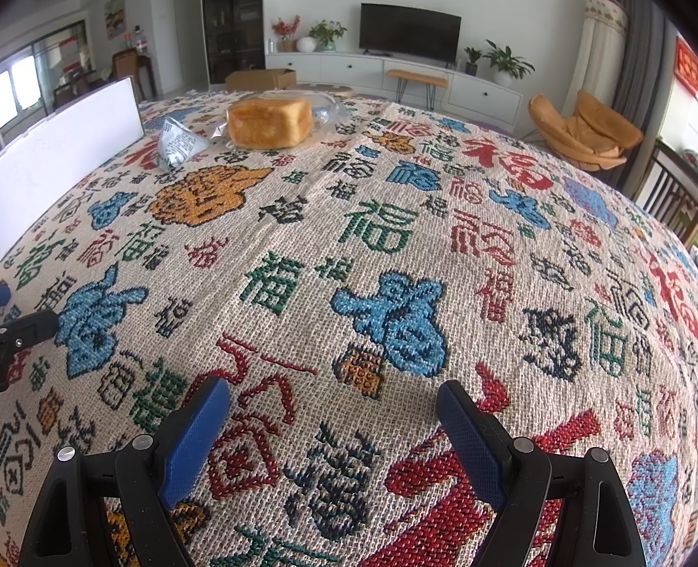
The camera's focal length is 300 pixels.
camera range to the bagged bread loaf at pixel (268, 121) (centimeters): 24
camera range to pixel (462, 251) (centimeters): 17
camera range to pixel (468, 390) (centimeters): 12
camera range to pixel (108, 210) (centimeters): 20
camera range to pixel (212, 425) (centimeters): 9
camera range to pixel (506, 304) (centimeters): 15
